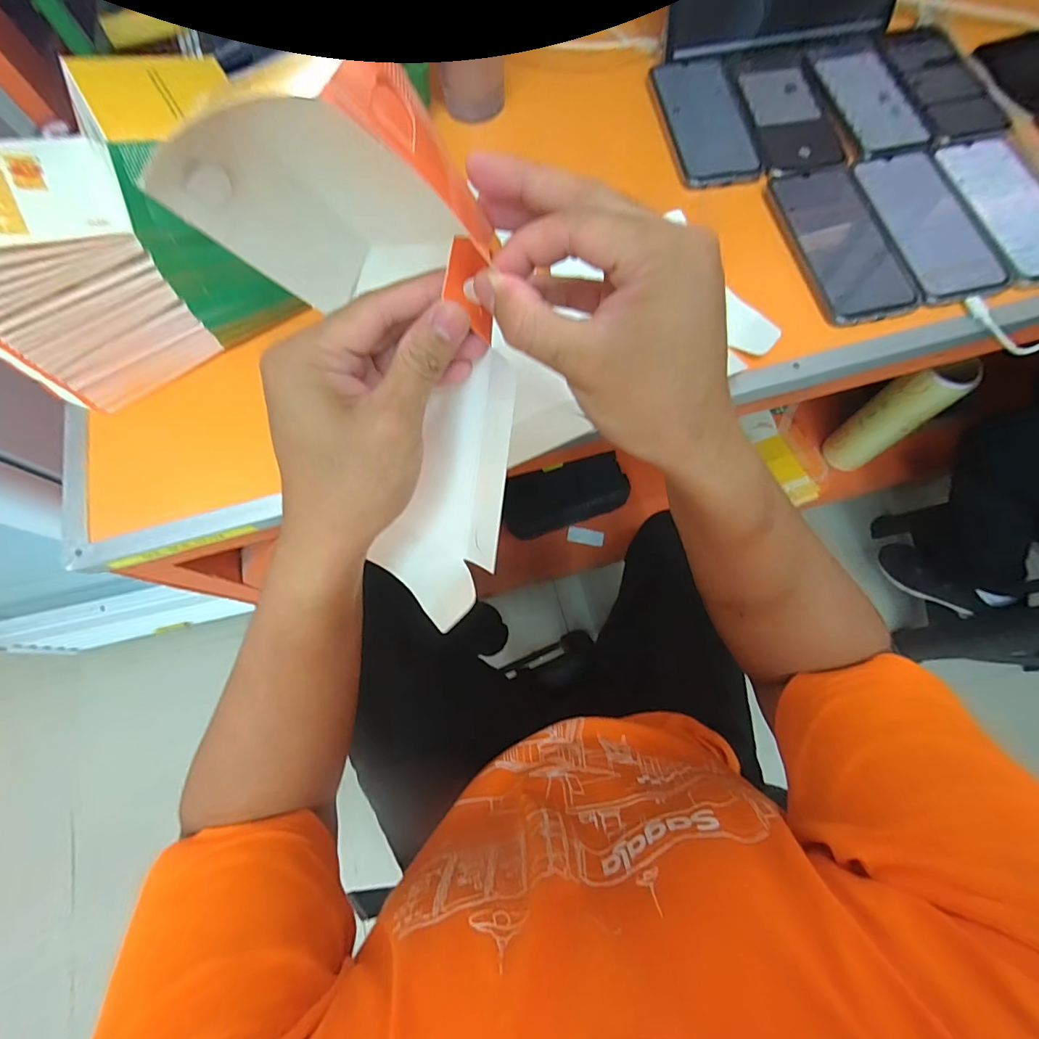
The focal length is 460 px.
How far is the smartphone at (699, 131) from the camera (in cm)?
47.0
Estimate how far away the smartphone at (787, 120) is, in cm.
47.2
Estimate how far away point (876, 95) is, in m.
0.470
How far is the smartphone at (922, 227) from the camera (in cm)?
41.6
